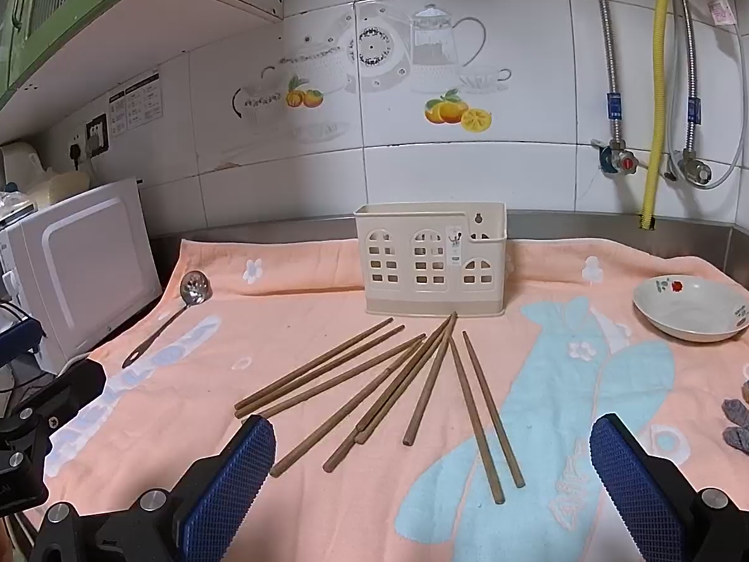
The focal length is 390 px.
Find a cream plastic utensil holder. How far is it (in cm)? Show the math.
Location: (435, 257)
Edge pixels: (361, 260), (504, 259)
Span in pixels = √((504 - 361)² + (260 - 259)²) = 143 px
Physical span ≈ 18.8 cm
Distance = focal length · physical span / span in pixels = 390 · 18.8 / 143 = 51.3 cm
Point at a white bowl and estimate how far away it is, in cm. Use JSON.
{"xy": [688, 308], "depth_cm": 47.9}
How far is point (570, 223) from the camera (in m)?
0.564
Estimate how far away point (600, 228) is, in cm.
55.8
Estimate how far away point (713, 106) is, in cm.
44.8
